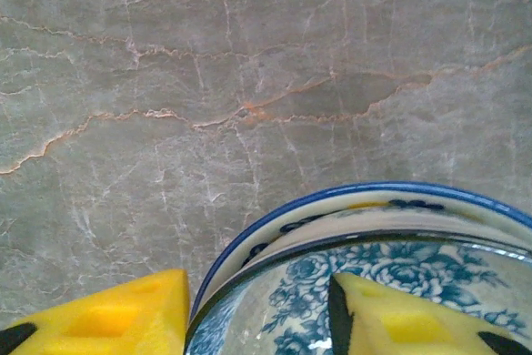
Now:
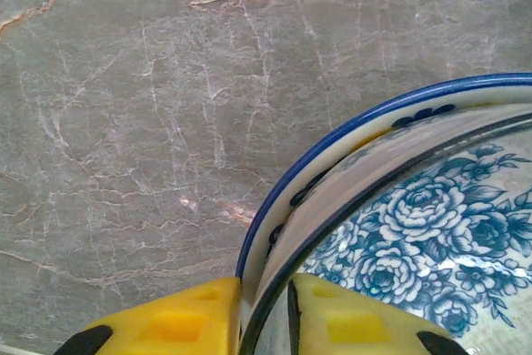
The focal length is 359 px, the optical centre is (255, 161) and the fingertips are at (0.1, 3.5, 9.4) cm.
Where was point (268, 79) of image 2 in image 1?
[258, 186]
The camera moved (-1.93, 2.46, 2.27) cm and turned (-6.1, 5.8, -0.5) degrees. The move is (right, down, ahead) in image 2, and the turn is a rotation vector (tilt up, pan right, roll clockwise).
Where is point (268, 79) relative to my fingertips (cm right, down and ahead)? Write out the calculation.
Same point in image 1: (258, 186)
Lens distortion: small
Corrected for the turn = (258, 186) rotated by (6.1, -5.8, 0.5) degrees = (222, 148)
Disparity in y = 148 − 79 = 69 px
Pixels from centre = 148 − 161 = -13 px
Depth = (focal length × move down − pixels from centre × move ahead) / disparity = (359 × 2.46 − (-13) × 2.27) / 69 = (883.14 − (-29.51)) / 69 = 912.65 / 69 = 13.2 cm
Right of the camera = (x − centre x) × depth / focal length = (268 − 255) × 13.2 / 359 = 0.5 cm
Down from the camera = (y − centre y) × depth / focal length = (79 − 161) × 13.2 / 359 = -3.0 cm
Offset = (right, down, depth) − fingertips = (0.5, -3.0, 13.2) − (0.1, 3.5, 9.4) = (0.4, -6.5, 3.8) cm
Between the fingers? no
